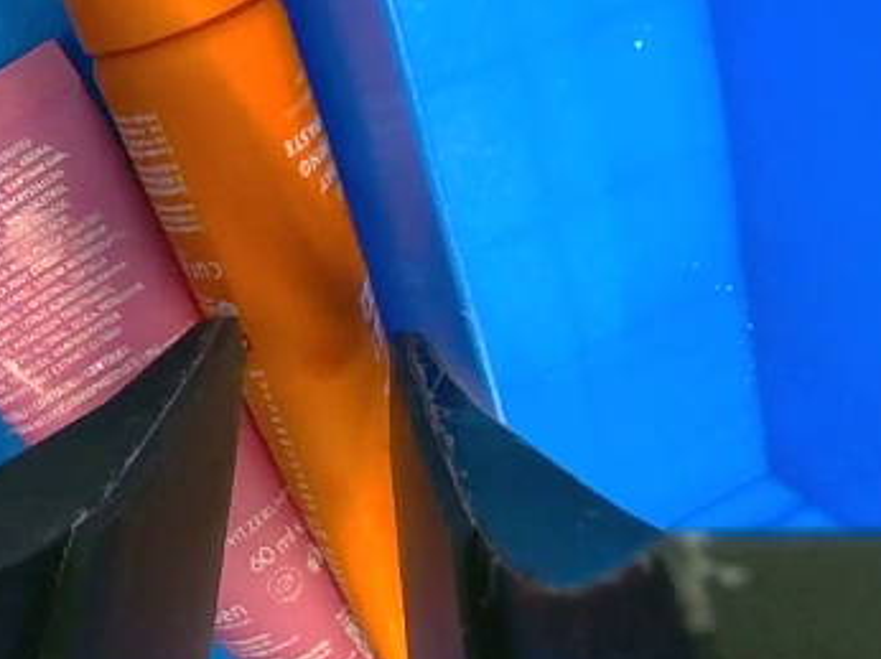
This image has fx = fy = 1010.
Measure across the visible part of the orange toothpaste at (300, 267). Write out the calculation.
Real size ≈ 2.5 cm
Edge pixels: (202, 307), (358, 244)
Size in pixels = √((358 − 202)² + (307 − 244)²) = 168 px
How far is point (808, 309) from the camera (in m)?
0.202
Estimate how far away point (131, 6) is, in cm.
13.0
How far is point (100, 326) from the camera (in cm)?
15.7
